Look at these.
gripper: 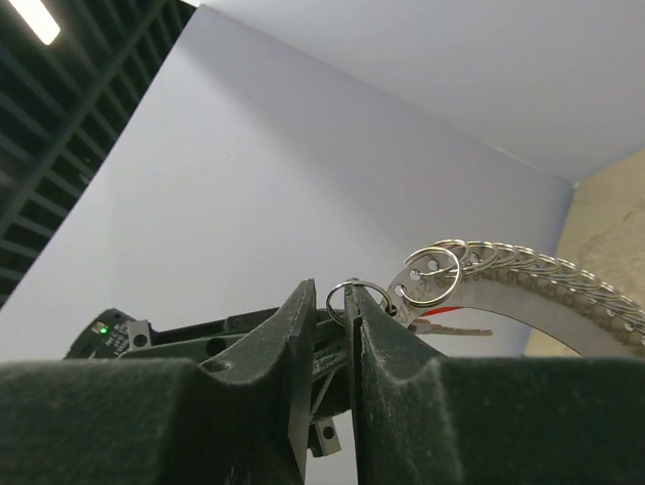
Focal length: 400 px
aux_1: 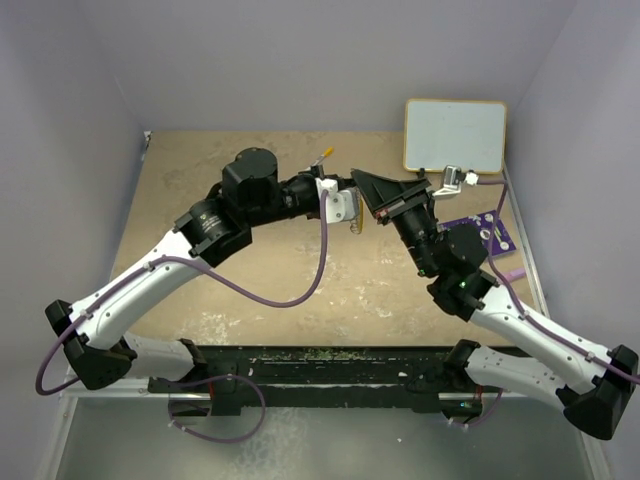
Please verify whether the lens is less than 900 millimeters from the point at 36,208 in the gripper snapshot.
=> No.
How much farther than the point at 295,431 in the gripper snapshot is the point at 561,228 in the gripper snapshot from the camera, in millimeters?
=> 772 millimeters.
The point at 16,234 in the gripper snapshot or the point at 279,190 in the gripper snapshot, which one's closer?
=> The point at 279,190 in the gripper snapshot.
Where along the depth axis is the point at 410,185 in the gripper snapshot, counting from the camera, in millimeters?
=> 845 millimeters.
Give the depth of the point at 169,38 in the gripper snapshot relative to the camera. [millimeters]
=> 2612 millimeters.
